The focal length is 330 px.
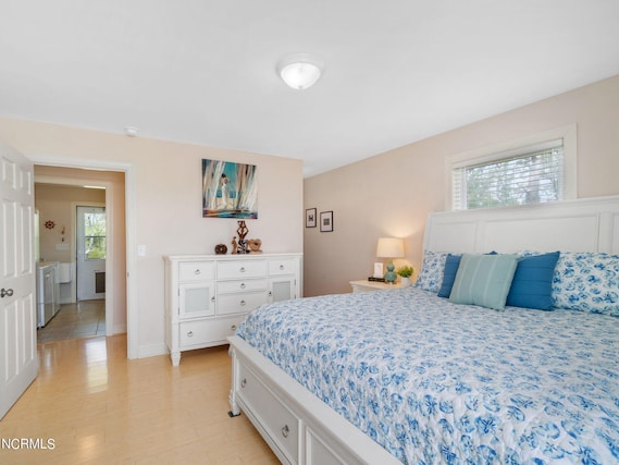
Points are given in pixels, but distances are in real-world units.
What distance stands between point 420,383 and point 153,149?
3.56 m

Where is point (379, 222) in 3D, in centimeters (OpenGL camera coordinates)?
(92, 13, -437)

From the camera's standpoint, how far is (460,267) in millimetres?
2529

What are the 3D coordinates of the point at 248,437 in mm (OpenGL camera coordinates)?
(-386, -1296, -2087)

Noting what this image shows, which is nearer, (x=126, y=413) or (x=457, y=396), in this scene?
(x=457, y=396)

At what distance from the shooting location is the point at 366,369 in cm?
131

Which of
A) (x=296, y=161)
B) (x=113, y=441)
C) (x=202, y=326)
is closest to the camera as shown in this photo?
(x=113, y=441)

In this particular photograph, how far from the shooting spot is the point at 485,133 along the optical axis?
316cm

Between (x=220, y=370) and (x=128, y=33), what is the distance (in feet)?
9.07

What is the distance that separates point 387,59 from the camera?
210 centimetres

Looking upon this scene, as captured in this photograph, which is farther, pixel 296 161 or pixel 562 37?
pixel 296 161

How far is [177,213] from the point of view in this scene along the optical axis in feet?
12.3

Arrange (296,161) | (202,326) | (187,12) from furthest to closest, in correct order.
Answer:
(296,161)
(202,326)
(187,12)

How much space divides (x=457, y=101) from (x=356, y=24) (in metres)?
1.39

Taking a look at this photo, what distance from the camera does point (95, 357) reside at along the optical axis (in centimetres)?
346

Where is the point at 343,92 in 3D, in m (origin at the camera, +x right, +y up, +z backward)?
(0.26, 1.08, -2.56)

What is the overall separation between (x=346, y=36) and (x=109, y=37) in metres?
1.33

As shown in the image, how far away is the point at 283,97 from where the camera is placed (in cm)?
264

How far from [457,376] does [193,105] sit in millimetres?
2699

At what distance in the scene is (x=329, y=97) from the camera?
265 cm

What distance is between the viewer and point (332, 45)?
1941 millimetres

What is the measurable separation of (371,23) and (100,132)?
294 centimetres

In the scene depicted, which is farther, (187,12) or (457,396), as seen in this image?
(187,12)
